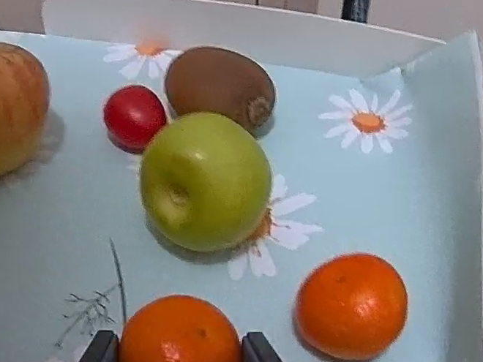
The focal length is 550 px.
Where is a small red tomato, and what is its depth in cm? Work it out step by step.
Location: (135, 118)
Edges: (112, 141), (153, 91)
Size in pixels = sqrt((153 - 112)**2 + (141 - 91)**2) = 65 px
Real size ~ 3.1 cm
Distance from the camera = focal length * real size / size in pixels = 550 * 3.1 / 65 = 26.2 cm
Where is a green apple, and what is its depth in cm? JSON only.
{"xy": [206, 181], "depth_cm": 19.1}
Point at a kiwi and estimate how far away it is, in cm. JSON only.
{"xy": [219, 88], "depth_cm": 25.7}
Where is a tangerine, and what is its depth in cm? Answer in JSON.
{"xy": [181, 355], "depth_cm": 13.0}
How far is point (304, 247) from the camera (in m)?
0.22
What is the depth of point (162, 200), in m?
0.20
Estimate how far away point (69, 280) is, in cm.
21.3
